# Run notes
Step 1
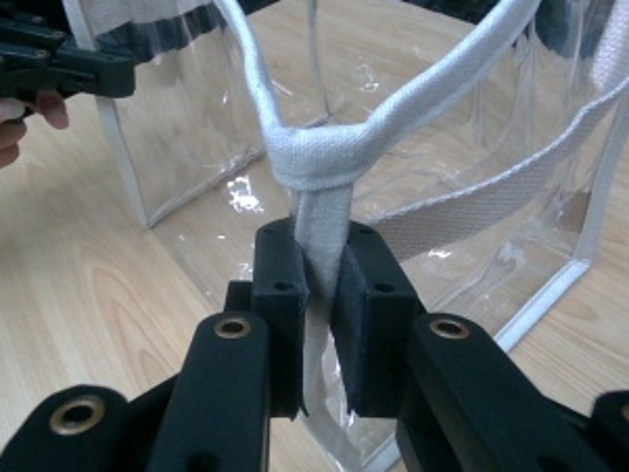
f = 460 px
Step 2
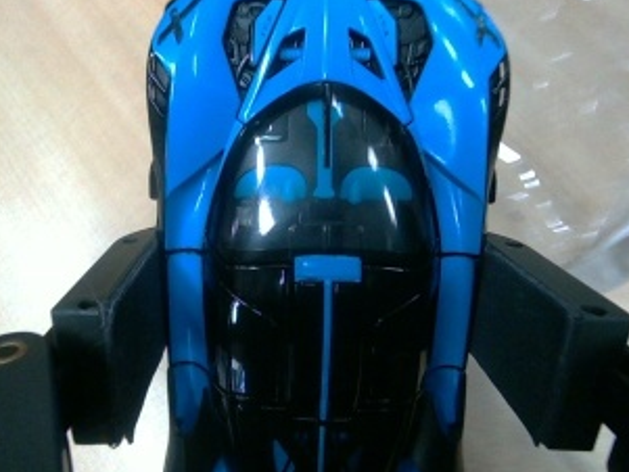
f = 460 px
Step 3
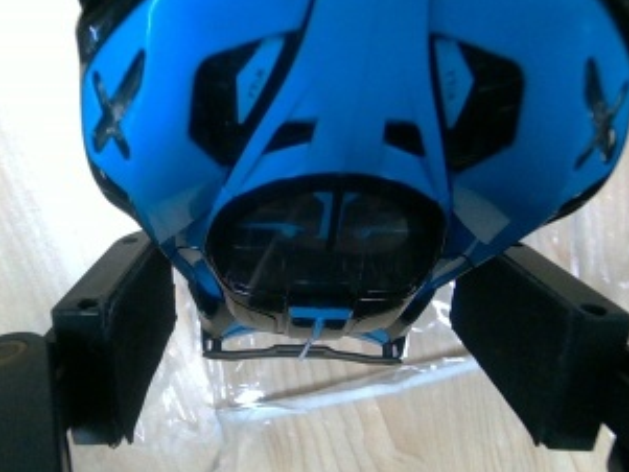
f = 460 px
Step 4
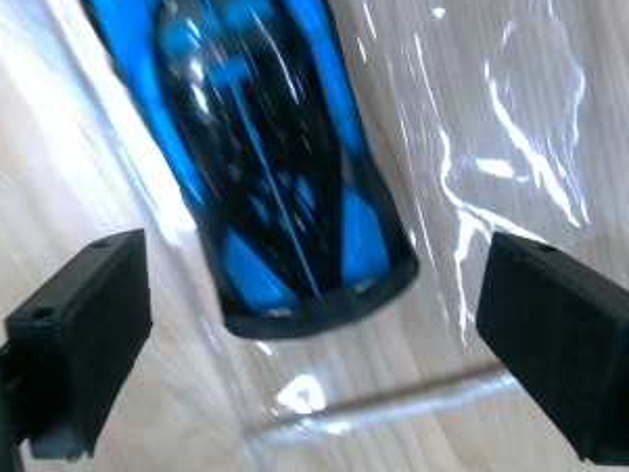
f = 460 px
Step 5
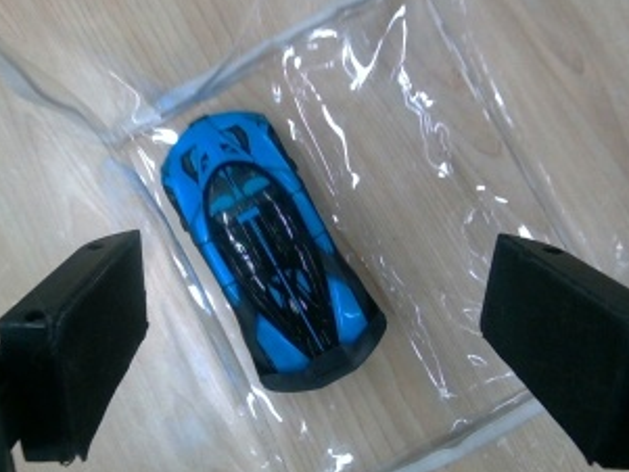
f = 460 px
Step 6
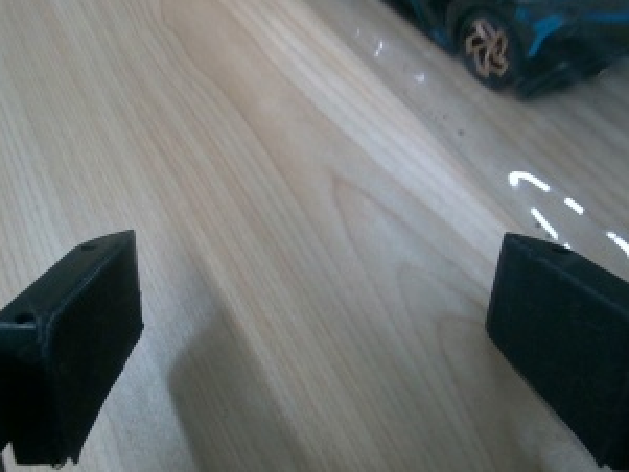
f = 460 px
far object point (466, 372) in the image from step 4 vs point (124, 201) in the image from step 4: Point (466, 372) in the image from step 4
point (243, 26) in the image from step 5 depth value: 26cm
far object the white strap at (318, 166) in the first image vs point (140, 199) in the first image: Point (140, 199) in the first image
